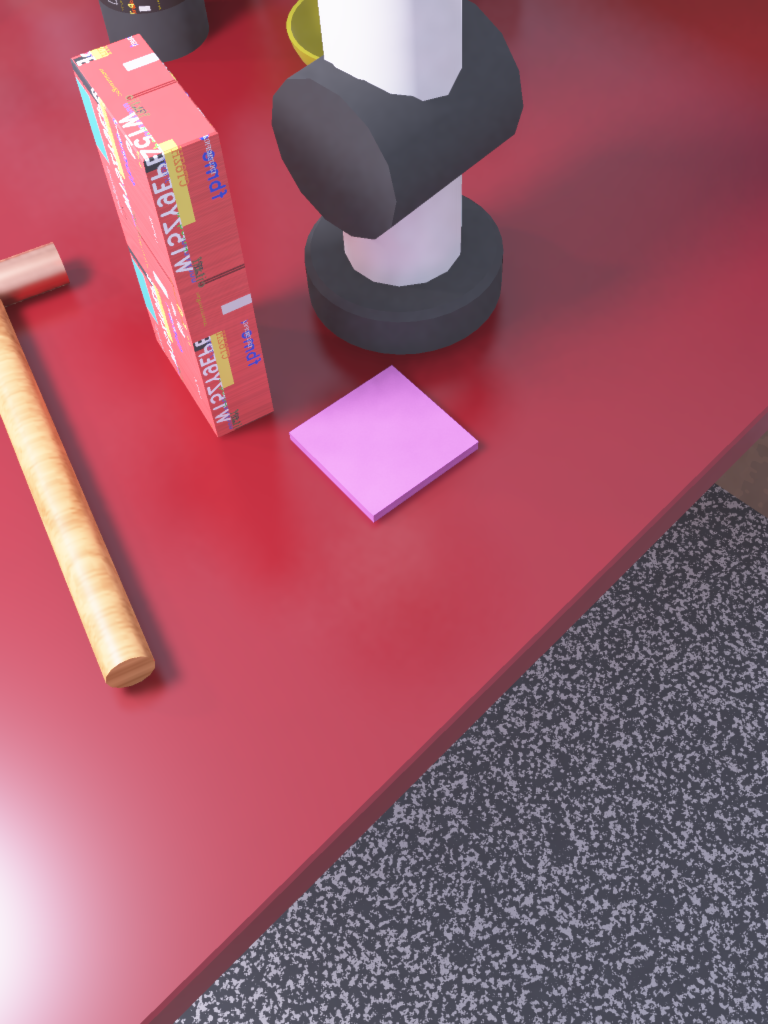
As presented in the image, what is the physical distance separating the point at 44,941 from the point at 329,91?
40.9 cm

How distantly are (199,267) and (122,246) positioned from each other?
21.6cm

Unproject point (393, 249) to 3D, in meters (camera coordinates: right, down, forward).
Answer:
(0.005, -0.146, 0.633)

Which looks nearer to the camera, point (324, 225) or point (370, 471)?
point (370, 471)

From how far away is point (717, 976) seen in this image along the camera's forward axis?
3.673ft

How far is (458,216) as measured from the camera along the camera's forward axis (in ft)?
2.104

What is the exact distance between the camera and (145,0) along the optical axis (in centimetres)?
80.5

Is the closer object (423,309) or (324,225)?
(423,309)

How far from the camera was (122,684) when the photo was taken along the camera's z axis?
55.3 centimetres

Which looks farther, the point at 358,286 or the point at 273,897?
the point at 358,286

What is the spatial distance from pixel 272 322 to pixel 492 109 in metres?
0.188

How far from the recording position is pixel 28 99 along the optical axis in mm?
829

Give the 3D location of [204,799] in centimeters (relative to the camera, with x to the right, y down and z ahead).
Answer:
(-8.3, 13.3, 52.5)

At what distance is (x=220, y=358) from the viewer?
23.50 inches

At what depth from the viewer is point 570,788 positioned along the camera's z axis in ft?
4.047

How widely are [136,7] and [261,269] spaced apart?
246 millimetres

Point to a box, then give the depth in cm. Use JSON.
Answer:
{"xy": [178, 227], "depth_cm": 52.0}

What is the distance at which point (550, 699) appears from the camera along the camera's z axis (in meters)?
1.293
